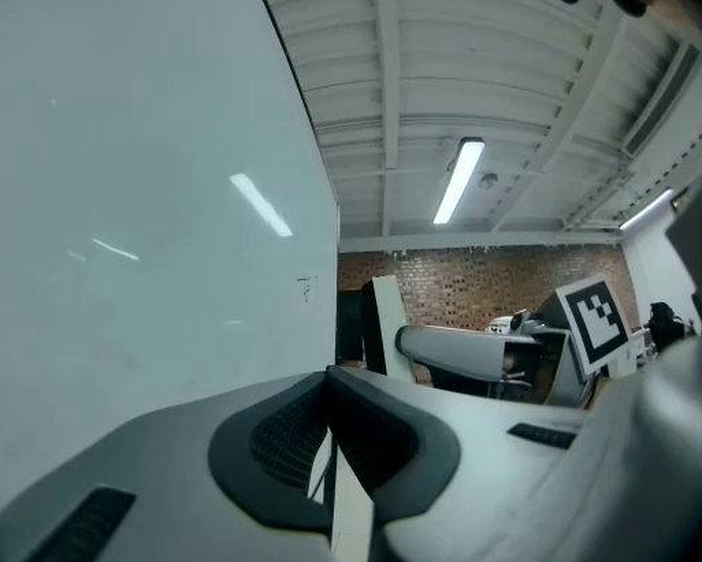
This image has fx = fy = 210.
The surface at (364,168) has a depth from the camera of 182.9 cm.
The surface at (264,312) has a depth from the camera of 22.4 cm.
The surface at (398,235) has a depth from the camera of 273.1 cm.
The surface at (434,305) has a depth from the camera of 244.5 cm.
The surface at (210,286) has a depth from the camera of 13.9 cm.
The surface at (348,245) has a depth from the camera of 275.3 cm.
